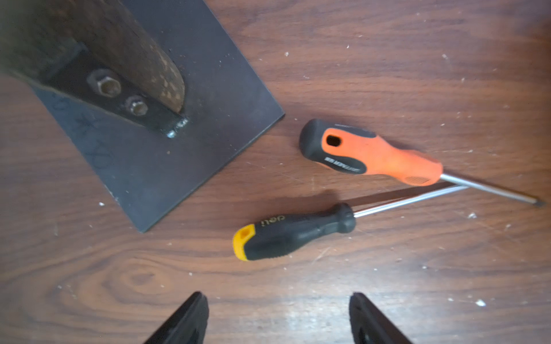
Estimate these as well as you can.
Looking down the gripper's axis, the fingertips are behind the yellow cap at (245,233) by 4.2 centimeters.
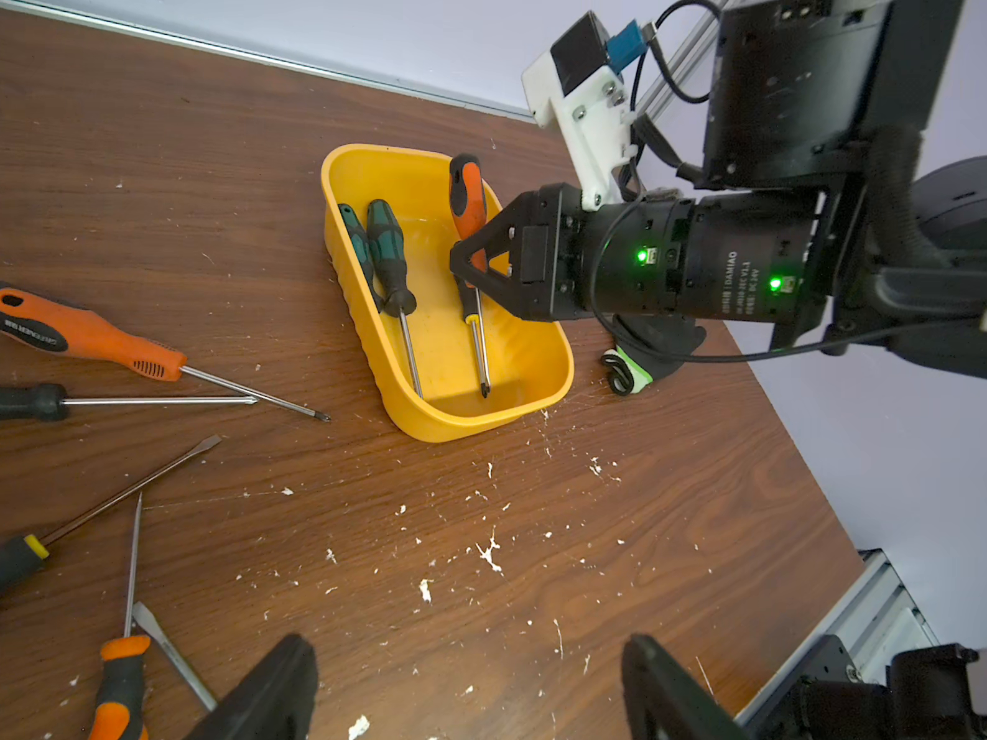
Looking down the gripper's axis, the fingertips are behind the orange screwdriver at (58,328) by 17.1 centimeters.
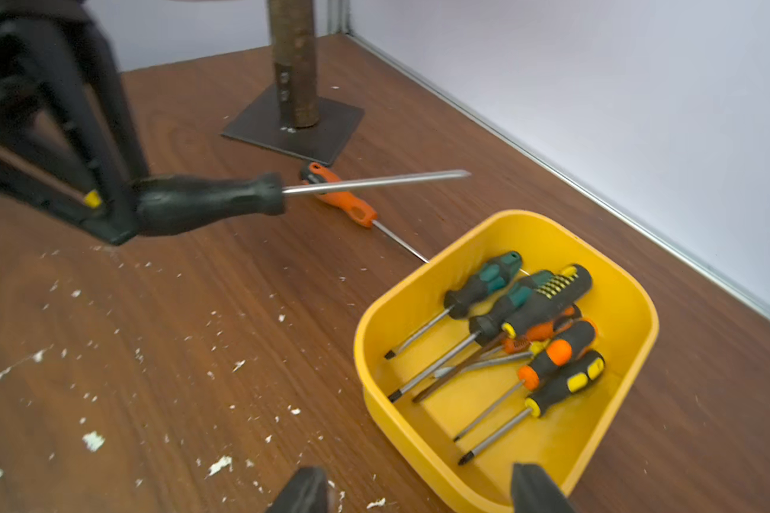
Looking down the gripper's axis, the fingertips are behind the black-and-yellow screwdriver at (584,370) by 20.3 centimeters.
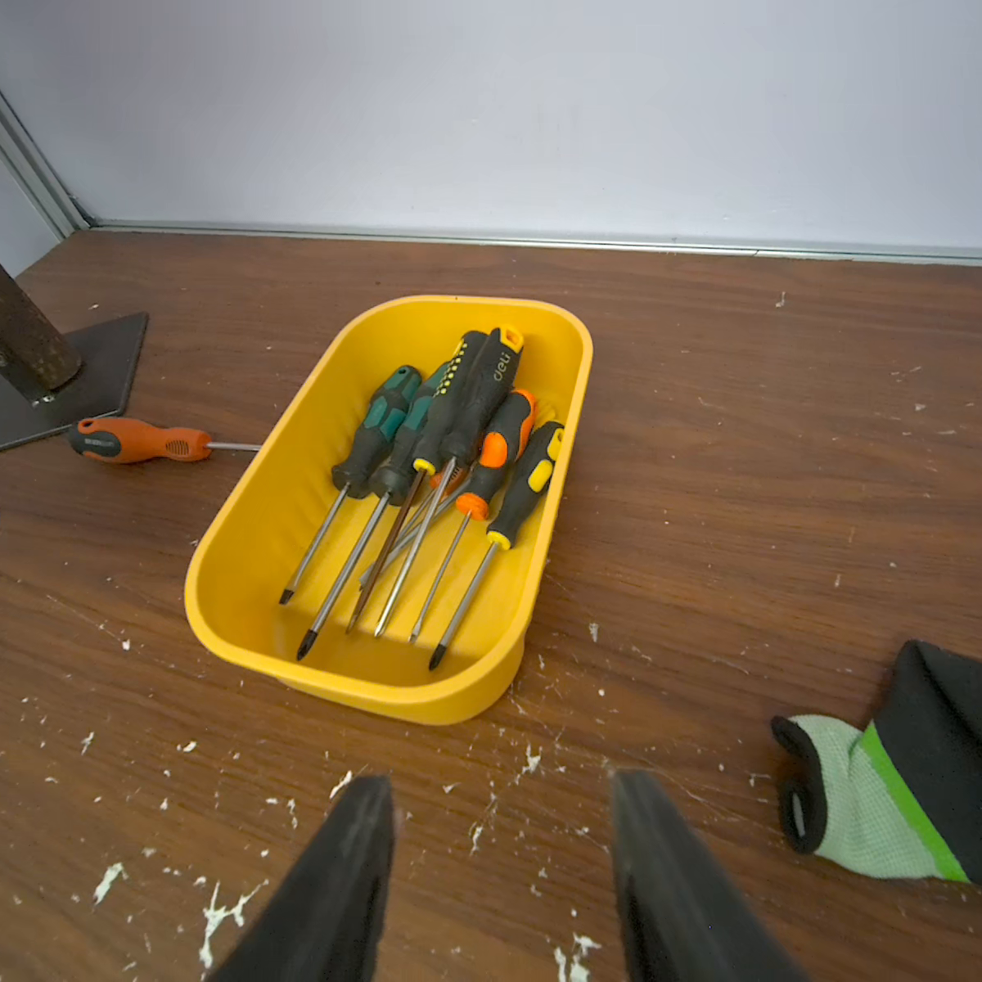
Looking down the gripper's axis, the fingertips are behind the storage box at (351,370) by 30.8 centimeters.
